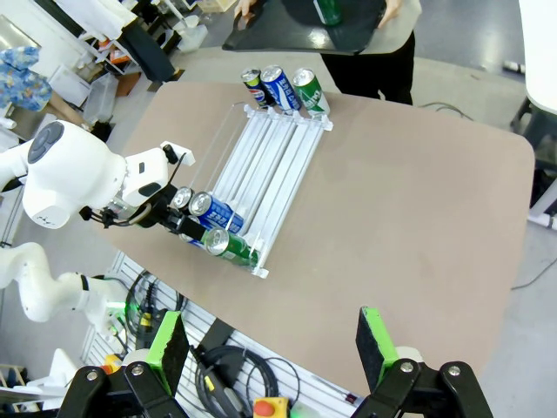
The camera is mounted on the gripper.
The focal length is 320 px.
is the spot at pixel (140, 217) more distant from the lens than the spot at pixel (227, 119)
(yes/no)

no

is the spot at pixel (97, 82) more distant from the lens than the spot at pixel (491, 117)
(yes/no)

yes

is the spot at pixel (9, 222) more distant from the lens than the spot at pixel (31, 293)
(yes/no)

yes

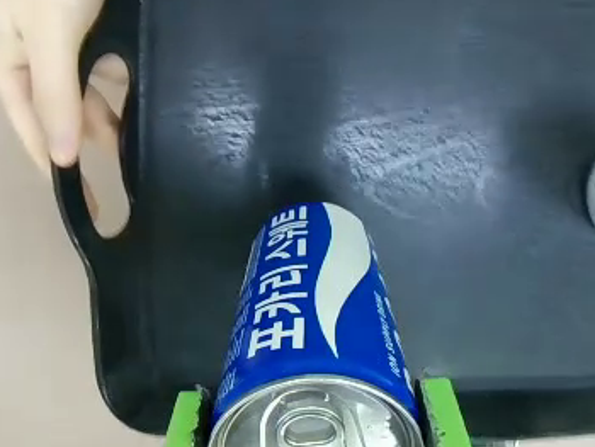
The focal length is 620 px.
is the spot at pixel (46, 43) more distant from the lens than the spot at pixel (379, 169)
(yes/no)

no

